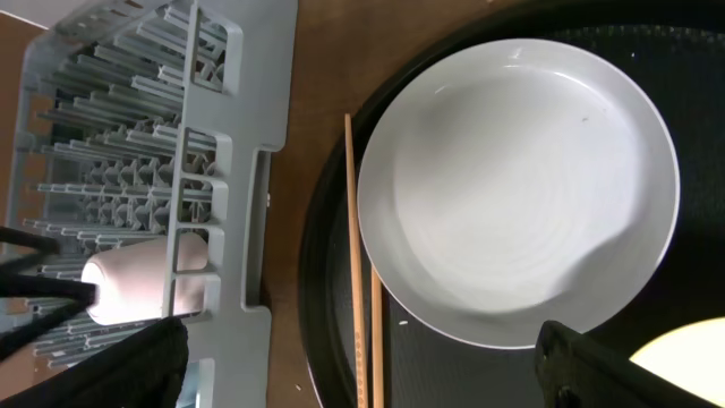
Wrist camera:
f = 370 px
State whether the fingertips appear to the right or left of the plate at (519, 181) in the image.
Answer:
Left.
Reply with right or left: which side of the round tray at (658, 37) is the plate at (519, 181) on in the image?
Answer:
Left.
vertically in the picture, does the plate at (519, 181) go down or up to reach the round tray at (658, 37)?
Answer:
Up.
